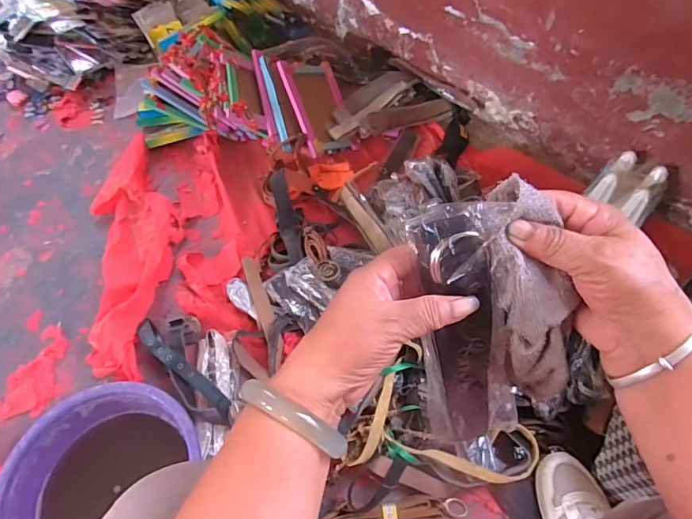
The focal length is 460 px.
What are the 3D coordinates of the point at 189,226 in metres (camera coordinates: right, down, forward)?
(-0.348, -0.074, 1.033)

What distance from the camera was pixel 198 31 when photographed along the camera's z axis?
3.648 ft

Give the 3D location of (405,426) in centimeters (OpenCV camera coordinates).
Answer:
(9.4, 26.3, 73.3)

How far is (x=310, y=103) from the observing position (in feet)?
3.421

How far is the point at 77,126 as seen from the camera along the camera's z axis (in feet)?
4.070

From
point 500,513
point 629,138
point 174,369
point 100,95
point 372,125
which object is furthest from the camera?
point 100,95

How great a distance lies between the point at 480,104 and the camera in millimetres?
1134

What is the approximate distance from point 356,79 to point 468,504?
3.253ft

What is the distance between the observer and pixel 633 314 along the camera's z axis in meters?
0.262

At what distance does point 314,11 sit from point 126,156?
0.683 m

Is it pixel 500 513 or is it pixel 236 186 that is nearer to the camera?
pixel 500 513

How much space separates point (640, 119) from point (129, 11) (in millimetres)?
1329

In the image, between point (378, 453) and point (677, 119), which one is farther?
point (677, 119)

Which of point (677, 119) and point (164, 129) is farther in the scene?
point (164, 129)

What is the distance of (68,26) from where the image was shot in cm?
123.5

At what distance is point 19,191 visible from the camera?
111.8 cm

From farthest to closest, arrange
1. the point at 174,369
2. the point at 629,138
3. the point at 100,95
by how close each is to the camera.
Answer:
1. the point at 100,95
2. the point at 629,138
3. the point at 174,369

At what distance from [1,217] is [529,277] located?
121.8 cm

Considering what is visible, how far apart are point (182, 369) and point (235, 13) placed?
3.248ft

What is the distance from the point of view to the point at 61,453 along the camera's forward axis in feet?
2.463

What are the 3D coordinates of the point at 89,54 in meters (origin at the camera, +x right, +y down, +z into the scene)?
(-0.710, -0.570, 1.284)

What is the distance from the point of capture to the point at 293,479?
10.45 inches

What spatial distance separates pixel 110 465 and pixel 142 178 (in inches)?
24.60
